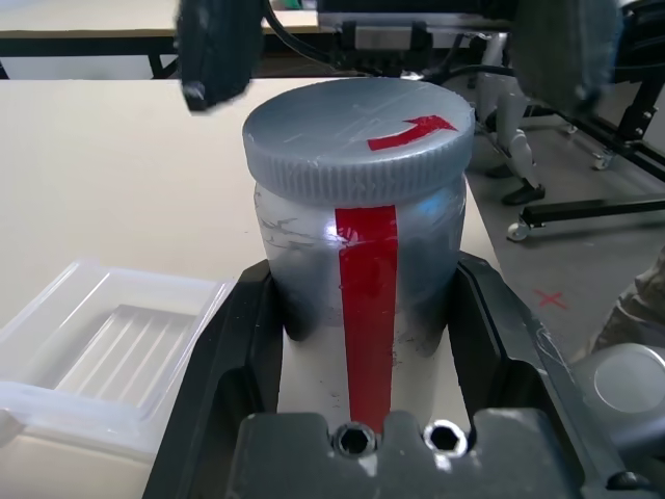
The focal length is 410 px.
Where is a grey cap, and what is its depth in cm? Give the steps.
Pixel: (349, 142)
Opposite edges: (244, 142), (472, 142)
Size in pixels = 472 - 244 = 228 px
Actual size ≈ 4.6 cm
Distance = focal length * actual size / size in pixels = 410 * 4.6 / 228 = 8.3 cm
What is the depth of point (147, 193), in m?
0.41
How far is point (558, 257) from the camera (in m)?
1.30
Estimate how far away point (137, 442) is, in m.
0.21
